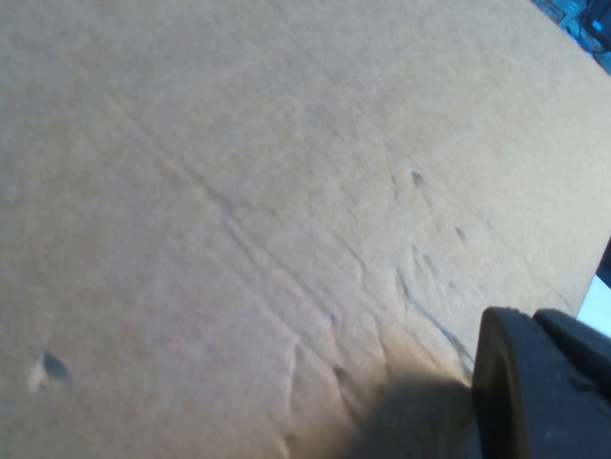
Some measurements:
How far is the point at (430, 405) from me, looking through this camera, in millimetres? I'd estimate 113 mm.
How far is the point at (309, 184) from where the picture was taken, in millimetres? I'd say 129 mm.
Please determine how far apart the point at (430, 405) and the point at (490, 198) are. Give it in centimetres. roughly 6.8 cm
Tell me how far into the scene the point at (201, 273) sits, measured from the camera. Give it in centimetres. Roughly 10.5 cm from the viewpoint.
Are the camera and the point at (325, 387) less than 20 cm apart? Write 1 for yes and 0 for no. 1
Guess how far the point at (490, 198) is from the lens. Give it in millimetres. Approximately 158 mm.
